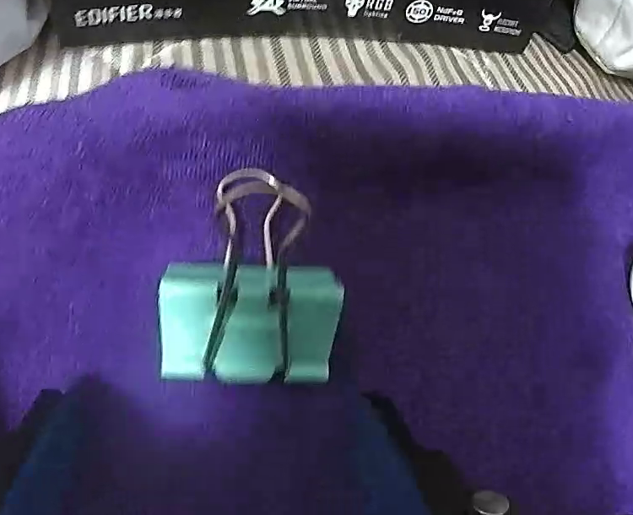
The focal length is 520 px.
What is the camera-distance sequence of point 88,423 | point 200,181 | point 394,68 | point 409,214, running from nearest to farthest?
point 88,423
point 200,181
point 409,214
point 394,68

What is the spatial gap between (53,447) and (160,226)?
6.4 centimetres

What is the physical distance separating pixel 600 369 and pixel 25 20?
23.4cm

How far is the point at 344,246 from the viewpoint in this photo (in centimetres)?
14.8

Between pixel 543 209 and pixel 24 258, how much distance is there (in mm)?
164

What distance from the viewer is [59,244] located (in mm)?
120

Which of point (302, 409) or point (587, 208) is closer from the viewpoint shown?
point (302, 409)

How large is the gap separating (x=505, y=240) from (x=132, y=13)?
153 millimetres

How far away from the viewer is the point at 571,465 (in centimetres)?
13.3

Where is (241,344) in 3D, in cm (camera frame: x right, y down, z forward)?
(-1.7, 2.0, 11.9)

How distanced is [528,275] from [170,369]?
11.3cm

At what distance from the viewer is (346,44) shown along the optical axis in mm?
203

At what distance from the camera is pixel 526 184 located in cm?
16.7

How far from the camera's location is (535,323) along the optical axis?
152 millimetres

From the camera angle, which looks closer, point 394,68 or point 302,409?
point 302,409

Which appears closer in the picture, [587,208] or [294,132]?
[294,132]

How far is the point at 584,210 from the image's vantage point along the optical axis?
0.174 meters

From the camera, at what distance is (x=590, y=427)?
0.140 metres

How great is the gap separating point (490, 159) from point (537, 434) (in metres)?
0.084

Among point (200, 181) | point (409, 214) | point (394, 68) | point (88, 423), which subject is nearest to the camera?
point (88, 423)

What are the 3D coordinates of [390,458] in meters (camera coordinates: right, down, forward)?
(0.015, 0.039, 0.095)

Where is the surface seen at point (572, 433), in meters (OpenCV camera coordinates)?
(0.080, 0.051, 0.138)

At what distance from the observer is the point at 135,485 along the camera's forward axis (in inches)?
4.27
